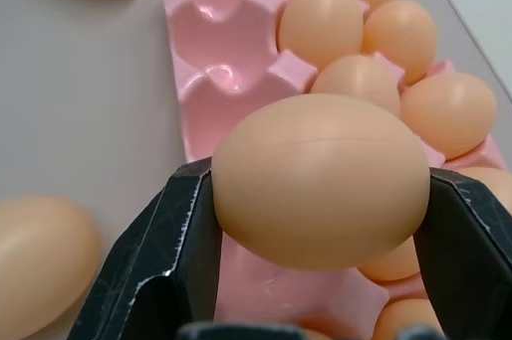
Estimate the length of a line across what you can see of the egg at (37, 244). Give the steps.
True size ~ 3.7 cm
Opposite edges: (37, 197), (37, 330)
Apparent size = 330 - 197 = 133 px
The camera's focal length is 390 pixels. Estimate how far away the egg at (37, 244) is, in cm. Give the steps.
Distance from the camera = focal length * true size / apparent size = 390 * 3.7 / 133 = 10.8 cm
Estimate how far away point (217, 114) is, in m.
0.15
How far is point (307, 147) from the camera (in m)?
0.08
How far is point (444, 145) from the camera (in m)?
0.17
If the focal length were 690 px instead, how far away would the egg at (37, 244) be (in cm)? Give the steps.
Distance from the camera = focal length * true size / apparent size = 690 * 3.7 / 133 = 19.2 cm
